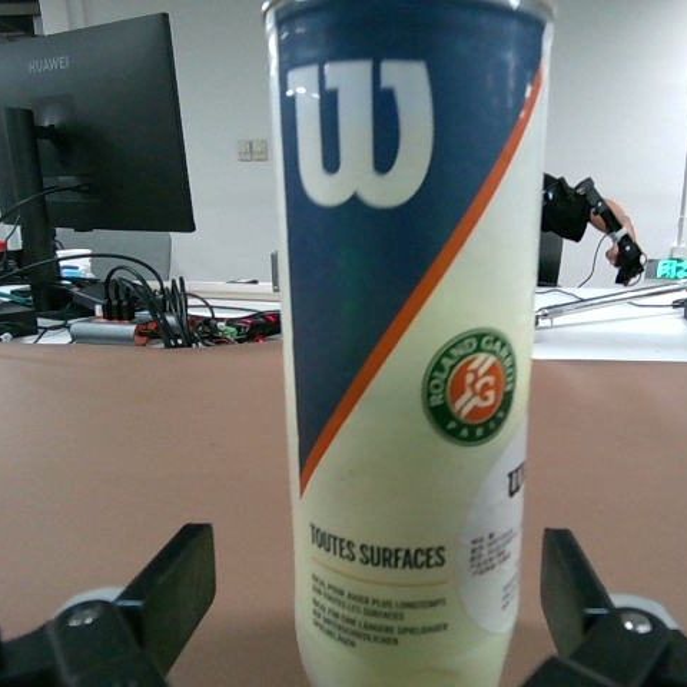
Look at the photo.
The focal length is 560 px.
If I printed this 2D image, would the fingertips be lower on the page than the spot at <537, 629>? no
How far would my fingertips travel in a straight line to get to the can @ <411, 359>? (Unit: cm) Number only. 7
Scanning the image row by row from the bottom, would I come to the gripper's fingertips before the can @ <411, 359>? yes
